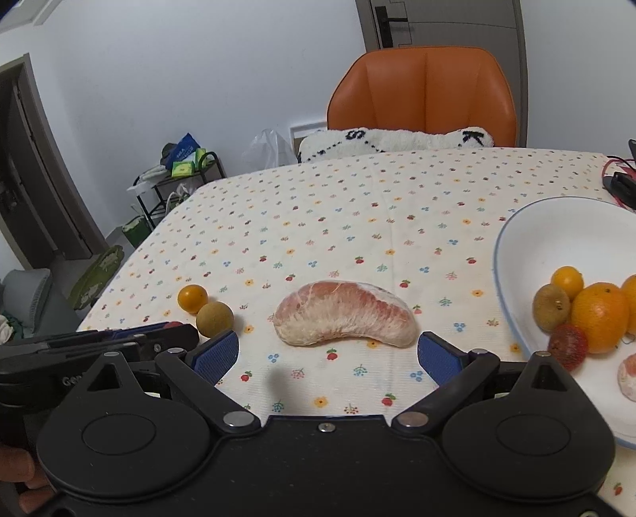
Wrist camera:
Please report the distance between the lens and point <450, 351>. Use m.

0.099

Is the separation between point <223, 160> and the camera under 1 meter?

no

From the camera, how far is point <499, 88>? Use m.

0.462

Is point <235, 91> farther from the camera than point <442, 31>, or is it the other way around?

point <235, 91>

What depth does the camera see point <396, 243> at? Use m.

0.240

